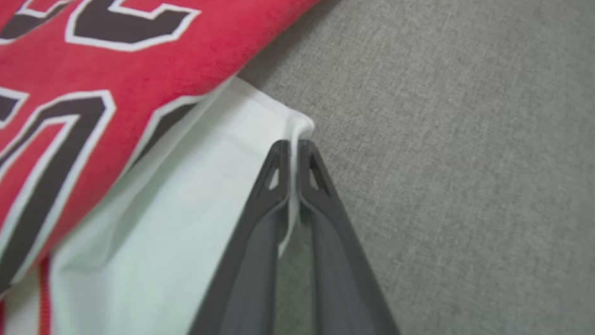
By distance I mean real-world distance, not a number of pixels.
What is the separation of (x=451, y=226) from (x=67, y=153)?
118mm

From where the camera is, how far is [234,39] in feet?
0.313

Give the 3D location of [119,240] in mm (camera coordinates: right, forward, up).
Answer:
(-55, 96, -23)

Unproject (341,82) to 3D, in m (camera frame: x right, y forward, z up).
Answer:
(0.018, 0.125, 0.035)

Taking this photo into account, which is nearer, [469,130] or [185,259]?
[185,259]

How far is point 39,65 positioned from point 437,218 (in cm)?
13.6

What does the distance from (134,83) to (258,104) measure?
46mm

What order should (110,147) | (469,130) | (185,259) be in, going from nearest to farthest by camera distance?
(110,147) < (185,259) < (469,130)

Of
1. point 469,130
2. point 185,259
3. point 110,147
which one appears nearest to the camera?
point 110,147

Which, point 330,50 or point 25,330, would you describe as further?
point 330,50

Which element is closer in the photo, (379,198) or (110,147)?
(110,147)

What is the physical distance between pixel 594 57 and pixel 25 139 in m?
0.231

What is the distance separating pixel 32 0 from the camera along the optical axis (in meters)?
0.104

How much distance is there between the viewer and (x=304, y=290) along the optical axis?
101 mm

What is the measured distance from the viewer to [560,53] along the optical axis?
5.65 inches

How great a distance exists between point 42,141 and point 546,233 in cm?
16.3

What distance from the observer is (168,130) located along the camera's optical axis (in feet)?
0.292

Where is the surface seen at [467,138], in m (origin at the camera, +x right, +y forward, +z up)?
(0.066, 0.123, 0.011)

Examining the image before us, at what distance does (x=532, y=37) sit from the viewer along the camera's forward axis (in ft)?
0.468

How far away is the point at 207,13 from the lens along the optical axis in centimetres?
9.5

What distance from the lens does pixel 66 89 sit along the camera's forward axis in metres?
0.078

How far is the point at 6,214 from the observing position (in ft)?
0.218

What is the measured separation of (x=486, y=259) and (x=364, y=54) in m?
0.089
